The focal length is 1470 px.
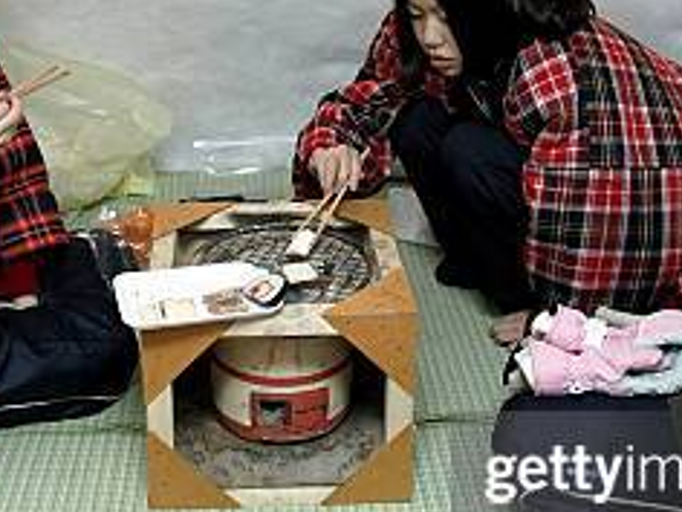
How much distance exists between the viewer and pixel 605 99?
257cm

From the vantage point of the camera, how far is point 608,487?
216 centimetres

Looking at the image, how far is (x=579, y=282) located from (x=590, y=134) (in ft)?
0.87

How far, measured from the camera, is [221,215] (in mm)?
2517

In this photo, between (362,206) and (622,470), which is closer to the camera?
(622,470)

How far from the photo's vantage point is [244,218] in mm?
2519

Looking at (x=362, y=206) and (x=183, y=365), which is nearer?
(x=183, y=365)

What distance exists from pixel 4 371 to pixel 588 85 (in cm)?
111

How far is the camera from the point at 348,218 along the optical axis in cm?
251

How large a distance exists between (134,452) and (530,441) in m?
0.67

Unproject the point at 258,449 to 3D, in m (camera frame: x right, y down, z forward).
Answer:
(-0.13, 0.32, 2.39)

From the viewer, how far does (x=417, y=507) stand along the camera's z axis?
2.27 metres

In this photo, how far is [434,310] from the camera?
2.90 m

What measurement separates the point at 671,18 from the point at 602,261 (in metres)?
1.14

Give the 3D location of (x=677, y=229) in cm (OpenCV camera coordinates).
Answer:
(59, -4, 260)

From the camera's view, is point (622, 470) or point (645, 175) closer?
point (622, 470)

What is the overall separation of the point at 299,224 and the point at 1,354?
54 cm

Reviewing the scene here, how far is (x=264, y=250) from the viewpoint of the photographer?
2.37 m

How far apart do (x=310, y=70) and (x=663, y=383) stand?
1657mm

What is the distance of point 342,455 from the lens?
7.83 feet

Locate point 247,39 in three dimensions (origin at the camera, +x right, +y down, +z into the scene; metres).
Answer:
(-0.23, -0.52, 3.57)
